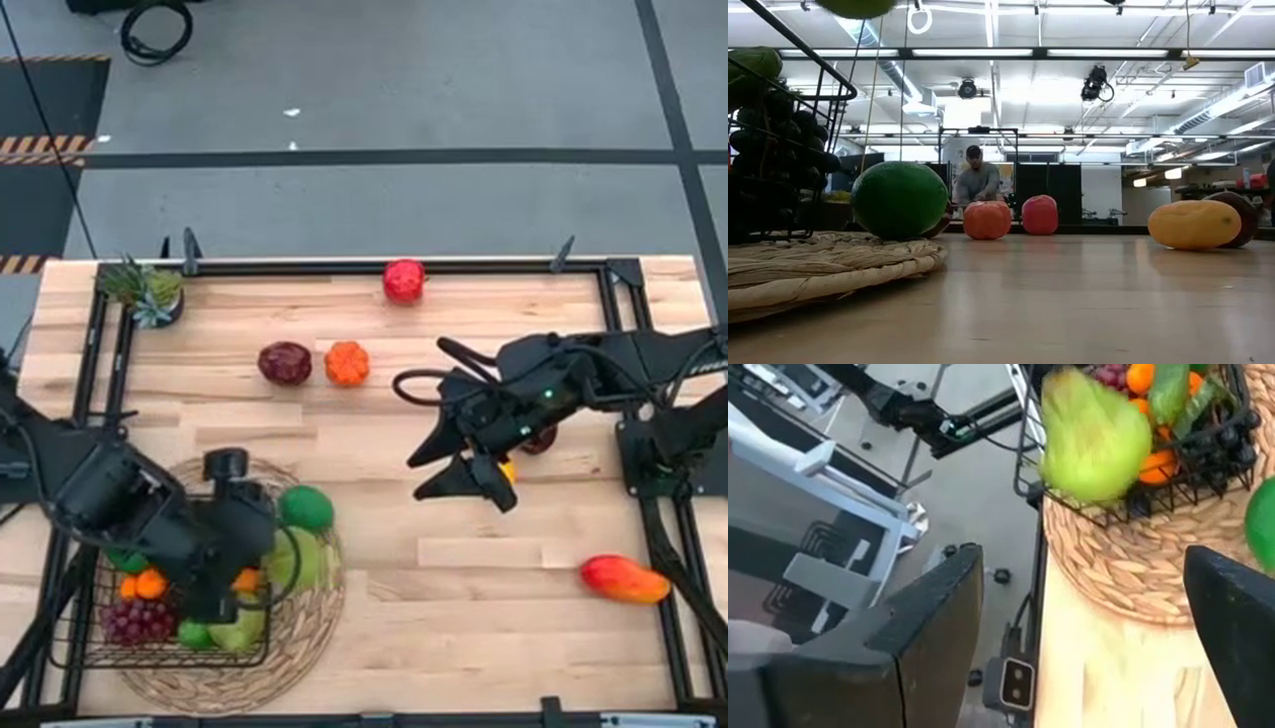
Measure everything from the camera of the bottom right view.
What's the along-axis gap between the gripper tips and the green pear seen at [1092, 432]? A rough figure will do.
7 inches.
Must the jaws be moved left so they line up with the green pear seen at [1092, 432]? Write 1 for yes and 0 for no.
0
